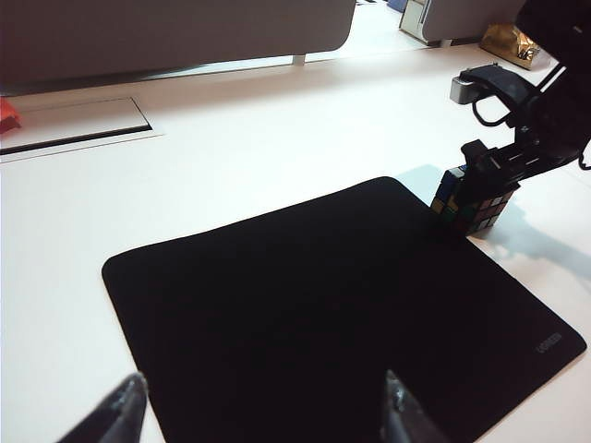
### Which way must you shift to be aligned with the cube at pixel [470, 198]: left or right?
right

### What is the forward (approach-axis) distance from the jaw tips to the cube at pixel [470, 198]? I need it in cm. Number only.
35.3

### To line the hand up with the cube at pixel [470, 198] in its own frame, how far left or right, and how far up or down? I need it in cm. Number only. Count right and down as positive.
(18.9, 12.1)

